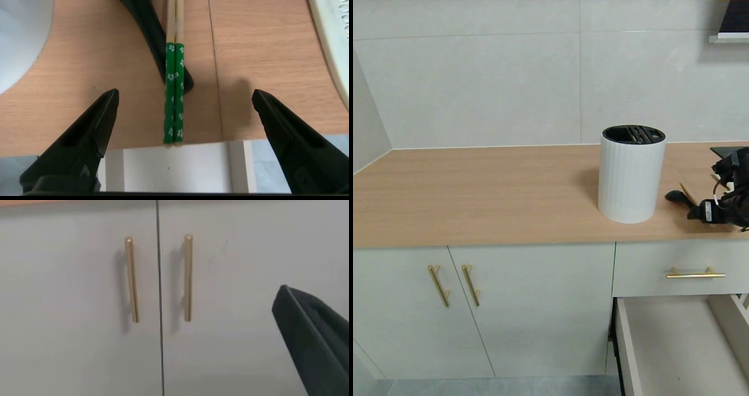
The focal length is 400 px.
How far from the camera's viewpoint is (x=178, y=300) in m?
0.66

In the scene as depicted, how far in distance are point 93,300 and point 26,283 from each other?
113mm

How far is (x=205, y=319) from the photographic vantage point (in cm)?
68.4

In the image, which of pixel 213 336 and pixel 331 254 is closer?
pixel 331 254

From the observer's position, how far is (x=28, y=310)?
0.64 metres

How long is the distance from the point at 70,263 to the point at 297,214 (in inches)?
12.86

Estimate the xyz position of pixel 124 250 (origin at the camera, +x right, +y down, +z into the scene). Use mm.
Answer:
(-77, -69, 587)

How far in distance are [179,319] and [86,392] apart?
259mm

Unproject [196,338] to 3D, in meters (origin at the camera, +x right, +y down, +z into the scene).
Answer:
(0.034, 0.073, 0.709)

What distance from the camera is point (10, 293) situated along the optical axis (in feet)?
2.02

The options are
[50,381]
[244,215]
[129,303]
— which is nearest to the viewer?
[244,215]

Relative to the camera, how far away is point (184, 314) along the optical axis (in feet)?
2.21

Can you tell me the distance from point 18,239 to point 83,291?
0.429ft

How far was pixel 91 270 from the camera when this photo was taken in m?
0.60

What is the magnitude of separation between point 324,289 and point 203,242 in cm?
20.8

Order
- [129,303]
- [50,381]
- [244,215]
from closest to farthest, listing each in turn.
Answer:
[244,215] → [129,303] → [50,381]

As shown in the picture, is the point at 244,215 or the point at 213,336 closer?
the point at 244,215

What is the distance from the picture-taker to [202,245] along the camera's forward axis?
0.60 metres

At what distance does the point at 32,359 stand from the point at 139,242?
0.32m

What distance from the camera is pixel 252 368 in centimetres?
76.3

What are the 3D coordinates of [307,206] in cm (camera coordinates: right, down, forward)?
(17.2, -12.1, 57.6)

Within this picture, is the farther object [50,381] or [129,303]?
[50,381]

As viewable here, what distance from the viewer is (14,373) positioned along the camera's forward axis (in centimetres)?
72.6
